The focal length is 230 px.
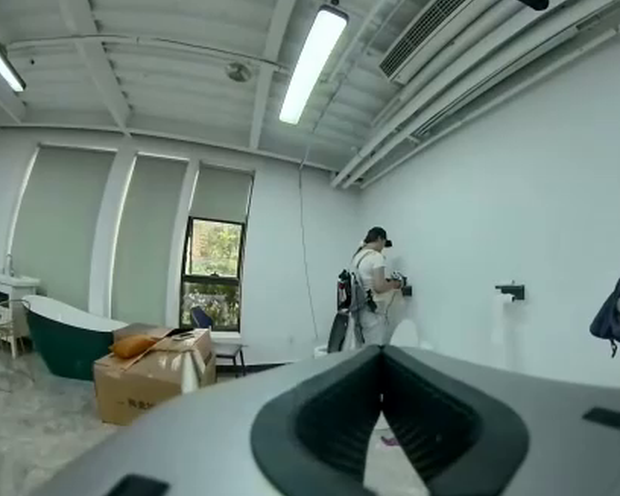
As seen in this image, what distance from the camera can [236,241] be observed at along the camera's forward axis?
3.01 m

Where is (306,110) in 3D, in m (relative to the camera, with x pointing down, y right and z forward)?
(-1.420, -0.099, 2.201)

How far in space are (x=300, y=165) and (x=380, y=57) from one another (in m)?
1.85

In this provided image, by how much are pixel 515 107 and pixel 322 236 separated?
252.7cm

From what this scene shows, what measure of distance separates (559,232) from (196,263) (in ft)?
11.36

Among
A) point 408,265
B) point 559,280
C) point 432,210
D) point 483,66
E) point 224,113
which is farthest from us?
point 224,113

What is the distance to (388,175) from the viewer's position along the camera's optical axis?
2601 millimetres

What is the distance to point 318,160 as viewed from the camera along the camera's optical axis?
296.7 cm

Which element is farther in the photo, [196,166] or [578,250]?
[196,166]

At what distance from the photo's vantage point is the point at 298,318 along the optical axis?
283.9cm

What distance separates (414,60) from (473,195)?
1.09 m

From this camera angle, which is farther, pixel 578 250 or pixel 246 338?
pixel 246 338

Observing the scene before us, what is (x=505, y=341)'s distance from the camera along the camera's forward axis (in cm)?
106.9

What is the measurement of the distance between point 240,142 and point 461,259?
271.8 centimetres

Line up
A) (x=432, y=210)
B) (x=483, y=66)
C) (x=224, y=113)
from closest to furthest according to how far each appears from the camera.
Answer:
(x=483, y=66)
(x=432, y=210)
(x=224, y=113)

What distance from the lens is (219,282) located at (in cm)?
290.7

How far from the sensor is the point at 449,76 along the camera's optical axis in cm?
109.5

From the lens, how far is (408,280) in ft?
6.91

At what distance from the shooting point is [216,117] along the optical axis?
2.46m

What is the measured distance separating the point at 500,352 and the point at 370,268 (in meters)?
1.21

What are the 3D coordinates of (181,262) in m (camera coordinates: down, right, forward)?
(0.179, -1.555, 2.765)

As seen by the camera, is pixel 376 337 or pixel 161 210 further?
pixel 161 210

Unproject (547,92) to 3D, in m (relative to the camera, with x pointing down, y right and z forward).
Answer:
(-1.015, 1.429, 0.754)
